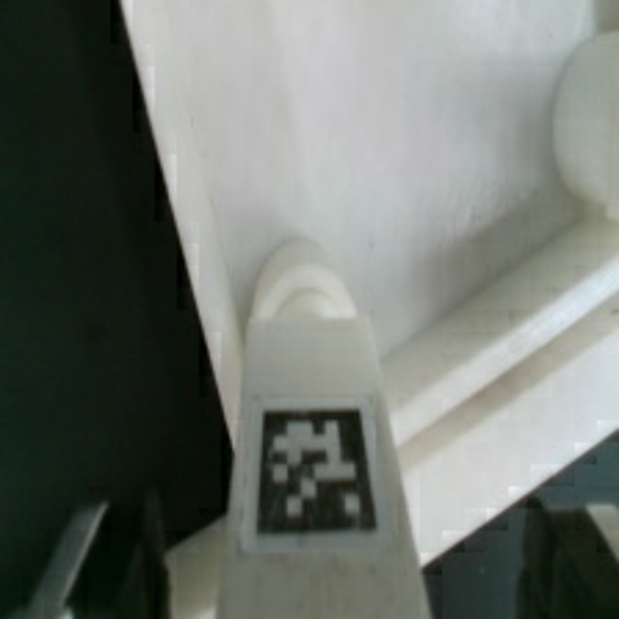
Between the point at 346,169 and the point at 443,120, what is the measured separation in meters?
0.035

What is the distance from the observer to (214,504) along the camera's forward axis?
6.21 inches

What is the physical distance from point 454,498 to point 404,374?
0.027 m

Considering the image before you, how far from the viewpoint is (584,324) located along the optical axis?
14.0cm

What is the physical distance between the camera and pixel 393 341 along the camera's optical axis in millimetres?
159

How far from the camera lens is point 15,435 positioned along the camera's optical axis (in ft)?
0.471

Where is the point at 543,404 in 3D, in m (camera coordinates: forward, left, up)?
(0.140, -0.073, -0.018)

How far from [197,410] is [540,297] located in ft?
0.383

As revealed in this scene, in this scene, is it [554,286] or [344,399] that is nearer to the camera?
[344,399]

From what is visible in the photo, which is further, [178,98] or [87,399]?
[87,399]

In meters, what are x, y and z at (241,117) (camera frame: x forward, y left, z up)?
(0.140, 0.023, 0.034)

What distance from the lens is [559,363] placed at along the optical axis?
0.140 m

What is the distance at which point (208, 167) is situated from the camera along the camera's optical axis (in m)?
0.141

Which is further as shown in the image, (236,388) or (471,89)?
(471,89)

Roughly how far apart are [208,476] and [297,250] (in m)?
0.057

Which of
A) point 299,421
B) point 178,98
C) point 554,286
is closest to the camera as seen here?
point 299,421

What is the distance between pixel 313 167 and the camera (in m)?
0.146

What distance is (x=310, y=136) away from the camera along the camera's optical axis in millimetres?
145

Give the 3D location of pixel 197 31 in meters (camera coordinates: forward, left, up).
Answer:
(0.135, 0.036, 0.047)

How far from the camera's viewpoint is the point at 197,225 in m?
0.119

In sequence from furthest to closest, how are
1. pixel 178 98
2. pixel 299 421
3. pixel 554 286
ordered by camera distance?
pixel 554 286, pixel 178 98, pixel 299 421

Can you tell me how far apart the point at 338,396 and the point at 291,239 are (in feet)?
0.205
